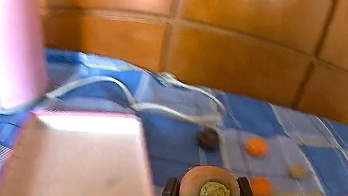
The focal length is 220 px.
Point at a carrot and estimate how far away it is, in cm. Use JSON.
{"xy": [210, 193], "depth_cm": 9.5}
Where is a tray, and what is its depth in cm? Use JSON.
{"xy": [75, 180], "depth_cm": 23.4}
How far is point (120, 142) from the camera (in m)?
0.311
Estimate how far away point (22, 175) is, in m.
0.199
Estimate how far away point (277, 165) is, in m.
0.376
